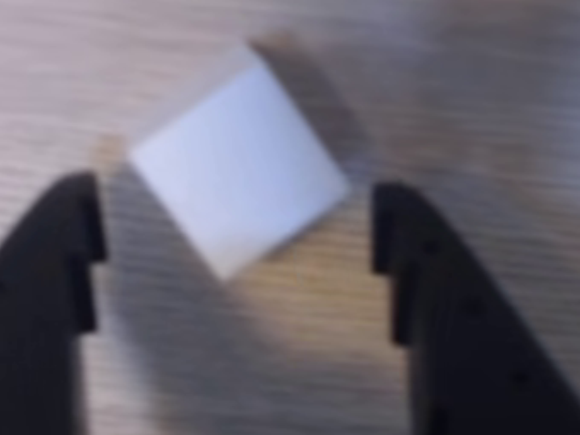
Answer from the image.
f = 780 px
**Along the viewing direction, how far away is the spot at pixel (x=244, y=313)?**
147 mm.

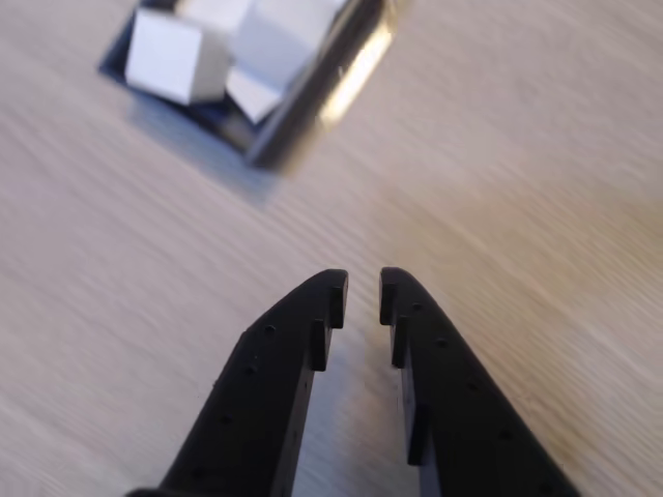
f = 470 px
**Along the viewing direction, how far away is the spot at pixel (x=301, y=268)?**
168 mm.

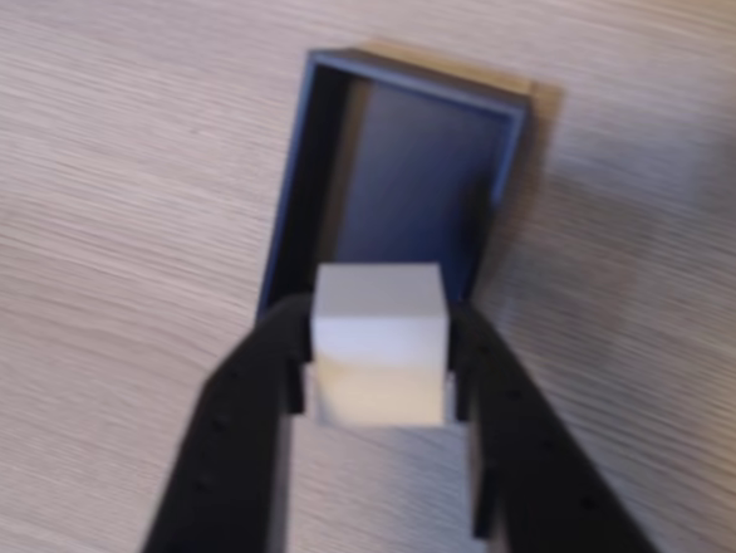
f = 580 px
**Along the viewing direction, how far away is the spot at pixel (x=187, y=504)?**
70 mm.

